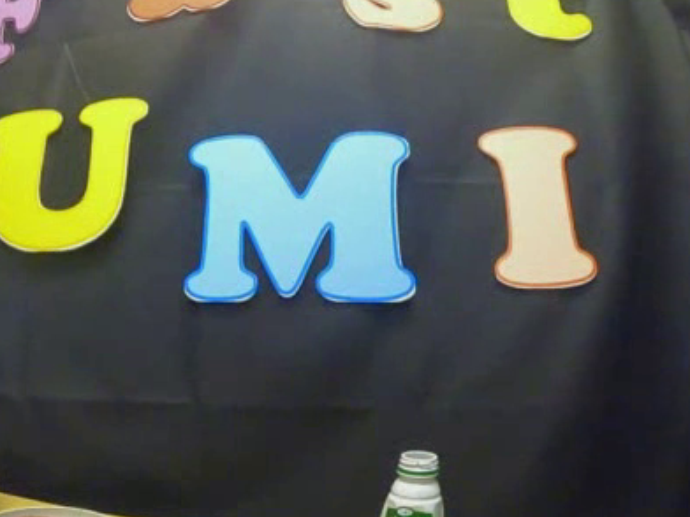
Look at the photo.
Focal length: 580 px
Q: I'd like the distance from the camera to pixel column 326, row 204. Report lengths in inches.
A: 33.8 in.
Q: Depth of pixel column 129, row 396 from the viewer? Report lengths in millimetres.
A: 799 mm.
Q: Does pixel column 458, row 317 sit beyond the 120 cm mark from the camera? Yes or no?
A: No.
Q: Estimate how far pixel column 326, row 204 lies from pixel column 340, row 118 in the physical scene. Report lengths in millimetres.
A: 166 mm.
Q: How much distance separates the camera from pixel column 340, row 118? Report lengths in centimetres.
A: 88.8 cm.
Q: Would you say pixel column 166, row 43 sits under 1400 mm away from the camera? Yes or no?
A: Yes.
